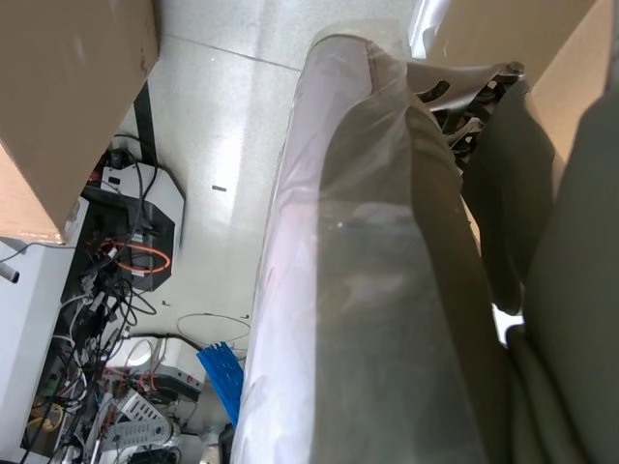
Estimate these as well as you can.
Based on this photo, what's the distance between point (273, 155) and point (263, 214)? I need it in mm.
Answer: About 263 millimeters.
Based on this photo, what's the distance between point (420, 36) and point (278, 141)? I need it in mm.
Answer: About 398 millimeters.
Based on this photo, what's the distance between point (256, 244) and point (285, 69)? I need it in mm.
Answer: About 668 millimeters.
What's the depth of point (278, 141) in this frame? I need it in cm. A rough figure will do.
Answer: About 91 centimeters.
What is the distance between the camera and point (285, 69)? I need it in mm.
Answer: About 751 millimeters.
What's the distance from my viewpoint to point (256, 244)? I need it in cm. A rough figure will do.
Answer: About 129 centimeters.
